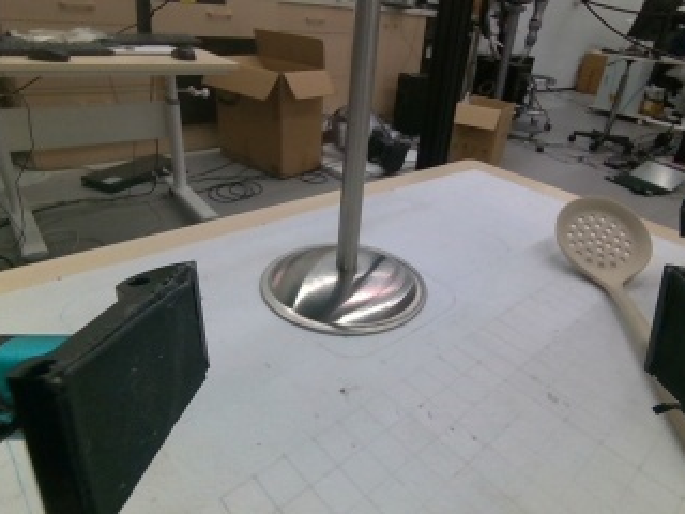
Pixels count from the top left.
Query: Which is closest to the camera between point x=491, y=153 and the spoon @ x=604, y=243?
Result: The spoon @ x=604, y=243.
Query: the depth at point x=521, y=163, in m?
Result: ~2.987 metres.
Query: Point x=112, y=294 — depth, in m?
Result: ~0.391 metres.
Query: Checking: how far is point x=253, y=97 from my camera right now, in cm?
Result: ~229.7 centimetres.
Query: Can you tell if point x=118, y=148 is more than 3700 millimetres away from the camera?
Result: No.
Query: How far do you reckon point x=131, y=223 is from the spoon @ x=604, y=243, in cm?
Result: ~177.2 centimetres.
